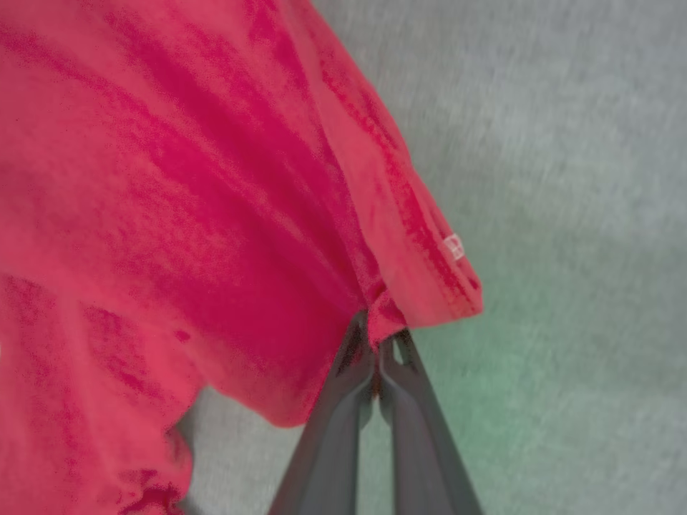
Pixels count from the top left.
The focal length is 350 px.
Tell me how far into the scene pixel x=591, y=149 sits, measured from the camera. I need it in millimeters. Roughly is fine. Leave out the unit. Answer: 103
Tell me how far into the scene pixel x=455, y=120 sits, measured from the camera. I need it in millimeters. Roughly is fine. Leave out the unit. Answer: 106
Tell me how far into the scene pixel x=591, y=89 sits, measured from the camera. I need it in millimeters. Roughly is fine. Leave out the unit. Answer: 101
Tell me how far into the scene pixel x=488, y=438 sits, measured from the camera. I need it in millimeters. Roughly is fine. Leave out the unit. Answer: 116
Tell me how far into the scene pixel x=506, y=409 sits, measured from the camera. I need it in millimeters. Roughly is fine. Leave out the unit. Answer: 114
Tell me how far into the scene pixel x=138, y=72 sits, measured from the camera. I need it in millimeters. Roughly is fine. Leave out the unit. Answer: 100
